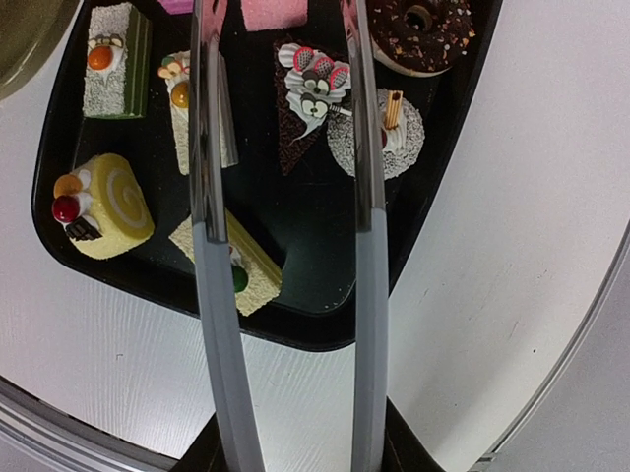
If the yellow roll near (103, 206) were slid sideways to the farther side edge of the photo, which edge would it reach, right or left? Answer in JSON.
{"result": "right"}
Which would survive longer if the image were gradually cropped from the left: the green cake near (116, 61) or the white round cake near (407, 149)? Answer in JSON.
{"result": "the white round cake"}
Suppose a bug flipped the camera feed horizontally. Would the yellow roll near (103, 206) then show up to the left or right of the white round cake near (407, 149)? Answer in JSON.
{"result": "right"}
Which horizontal direction in the camera image points from the brown slice near (300, 98) toward the green cake near (116, 61): left or right? Answer in JSON.
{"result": "left"}
